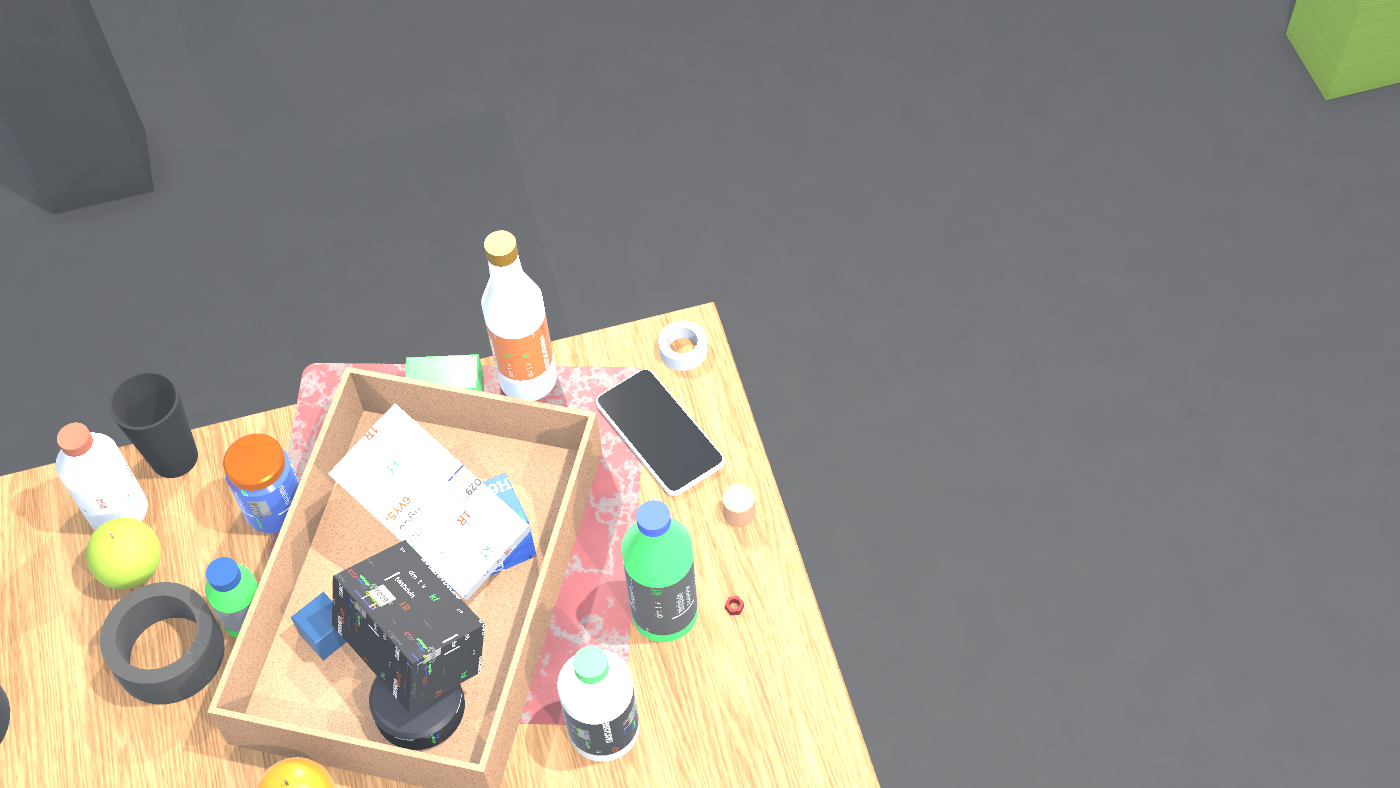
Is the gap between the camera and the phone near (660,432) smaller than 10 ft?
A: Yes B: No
A
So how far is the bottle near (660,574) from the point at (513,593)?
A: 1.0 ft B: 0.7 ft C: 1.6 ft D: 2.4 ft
B
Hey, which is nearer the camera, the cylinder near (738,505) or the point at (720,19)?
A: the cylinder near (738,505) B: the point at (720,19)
A
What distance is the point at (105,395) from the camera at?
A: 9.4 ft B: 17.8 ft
A
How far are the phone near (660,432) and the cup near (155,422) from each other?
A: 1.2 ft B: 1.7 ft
B
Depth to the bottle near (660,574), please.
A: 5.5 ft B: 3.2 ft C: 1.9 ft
A
